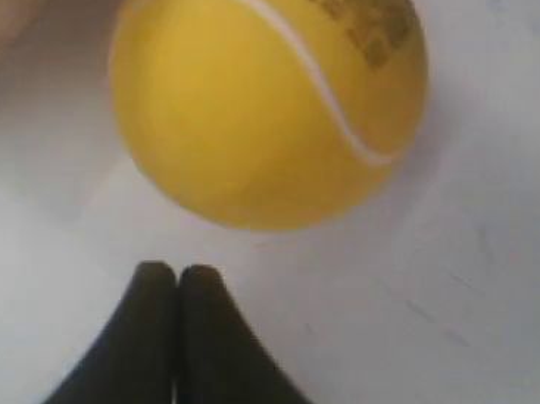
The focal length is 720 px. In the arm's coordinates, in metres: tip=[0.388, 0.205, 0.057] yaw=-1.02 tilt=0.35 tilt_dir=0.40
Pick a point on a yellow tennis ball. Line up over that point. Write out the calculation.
Yellow tennis ball: at (268, 71)
Spot straight below the gripper: (158, 260)
Error right in the picture: about 0.012 m
Error up in the picture: about 0.041 m
Picture right, in the arm's axes = (cos(yaw), sin(yaw)) = (cos(-1.02), sin(-1.02)) = (0.523, -0.852)
Picture up, in the arm's axes = (-sin(yaw), cos(yaw)) = (0.852, 0.523)
Move = error right * picture right + error up * picture up = 0.012 * (0.523, -0.852) + 0.041 * (0.852, 0.523) = (0.041, 0.011) m
Goal = tip + move = (0.388, 0.205) + (0.041, 0.011) = (0.429, 0.216) m
Distance to move = sqrt(0.041^2 + 0.011^2) = 0.042 m
Already lined up (within 0.02 m)? 0.042 >= 0.02, so no
